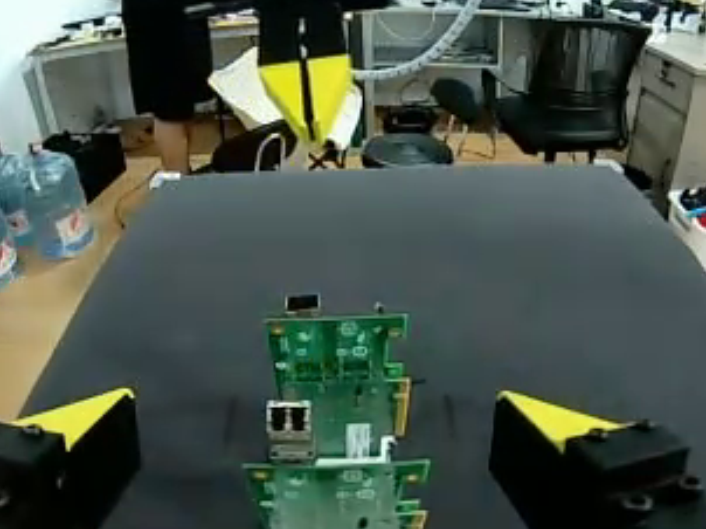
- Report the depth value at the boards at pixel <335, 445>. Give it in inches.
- Close to 11.1 in.
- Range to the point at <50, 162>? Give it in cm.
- The camera is 163.8 cm from the point at <50, 162>.
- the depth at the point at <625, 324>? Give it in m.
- Somewhere near 0.415 m.
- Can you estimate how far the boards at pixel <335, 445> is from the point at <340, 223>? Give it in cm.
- Roughly 32.4 cm.
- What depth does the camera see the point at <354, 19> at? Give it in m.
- I'd estimate 2.224 m.
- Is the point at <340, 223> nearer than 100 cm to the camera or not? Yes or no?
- Yes.
